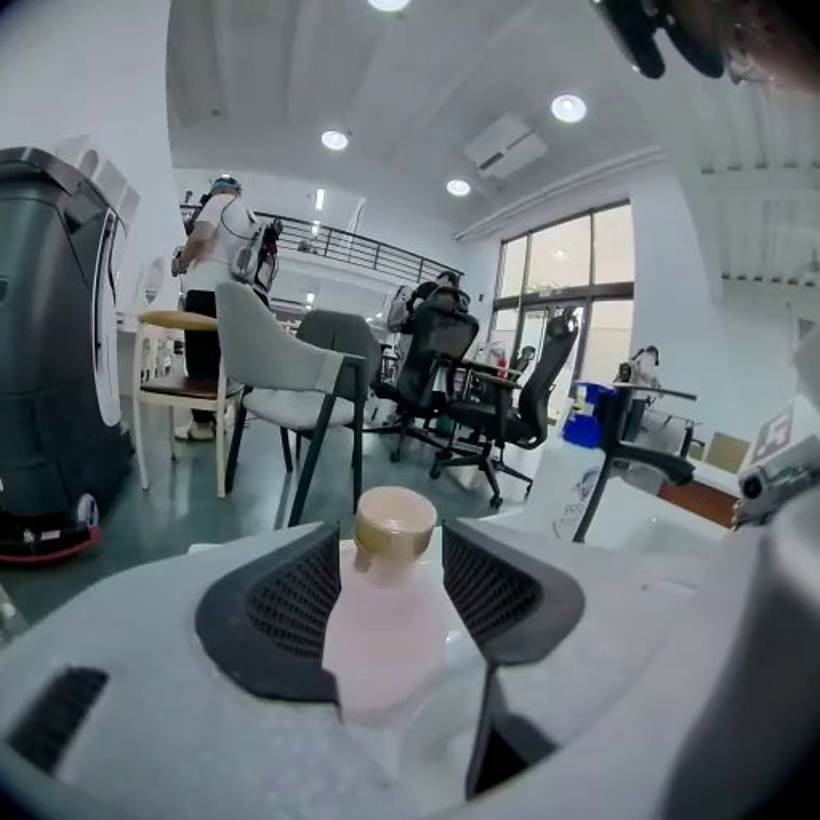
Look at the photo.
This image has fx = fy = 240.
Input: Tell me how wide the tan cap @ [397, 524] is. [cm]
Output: 2.9 cm
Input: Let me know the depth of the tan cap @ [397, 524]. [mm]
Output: 84 mm
